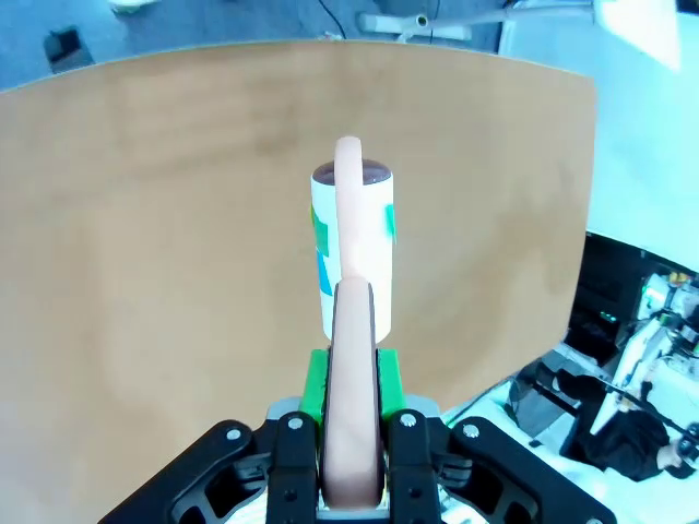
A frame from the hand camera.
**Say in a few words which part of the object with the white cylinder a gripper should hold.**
Its long pinkish handle

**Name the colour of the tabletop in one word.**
Brown

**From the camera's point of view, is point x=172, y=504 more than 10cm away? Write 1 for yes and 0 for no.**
0

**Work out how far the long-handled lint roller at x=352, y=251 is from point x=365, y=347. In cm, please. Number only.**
4.2

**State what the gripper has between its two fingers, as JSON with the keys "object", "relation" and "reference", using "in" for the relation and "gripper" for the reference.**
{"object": "pinkish handle", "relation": "in", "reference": "gripper"}

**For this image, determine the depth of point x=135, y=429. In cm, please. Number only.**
38.8

